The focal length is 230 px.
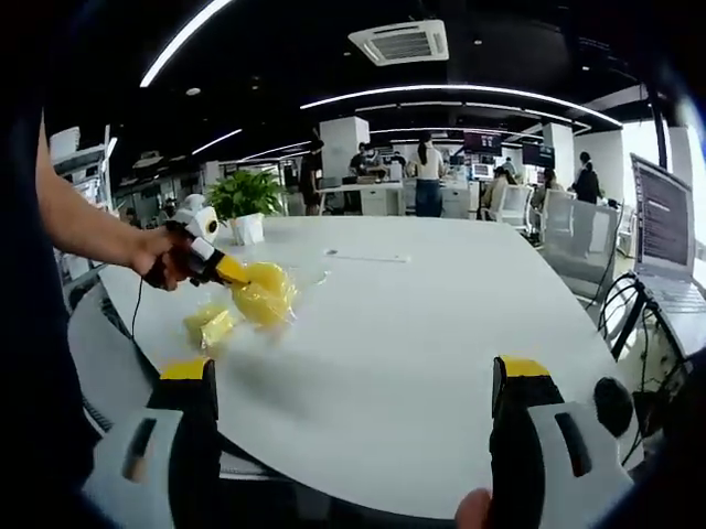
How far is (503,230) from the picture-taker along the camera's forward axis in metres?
0.90

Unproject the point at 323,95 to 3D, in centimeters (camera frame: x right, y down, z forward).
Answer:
(-55.7, -301.3, 342.7)

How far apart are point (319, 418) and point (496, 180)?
2719 mm

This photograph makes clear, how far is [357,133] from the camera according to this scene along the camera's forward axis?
15.800 ft

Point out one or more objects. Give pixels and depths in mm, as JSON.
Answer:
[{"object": "round white table", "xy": [419, 320], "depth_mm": 390}, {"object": "bagged silicone block", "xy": [266, 294], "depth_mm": 283}, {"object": "potted plant", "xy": [242, 203], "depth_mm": 855}]

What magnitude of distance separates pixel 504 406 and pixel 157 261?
39.8 cm

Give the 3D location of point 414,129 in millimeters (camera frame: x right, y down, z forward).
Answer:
(1564, -3449, 5266)

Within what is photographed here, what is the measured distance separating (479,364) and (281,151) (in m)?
6.46

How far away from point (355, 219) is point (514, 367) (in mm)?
1194

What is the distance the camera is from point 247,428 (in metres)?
0.20

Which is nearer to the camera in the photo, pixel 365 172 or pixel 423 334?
pixel 423 334

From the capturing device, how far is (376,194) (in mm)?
3220

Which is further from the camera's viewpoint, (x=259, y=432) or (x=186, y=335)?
(x=186, y=335)

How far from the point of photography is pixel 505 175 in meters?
2.07

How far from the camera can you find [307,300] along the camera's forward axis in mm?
485

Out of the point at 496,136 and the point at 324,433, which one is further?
the point at 496,136

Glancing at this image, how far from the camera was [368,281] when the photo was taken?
55.2 cm

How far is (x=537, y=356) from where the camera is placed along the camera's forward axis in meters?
0.25
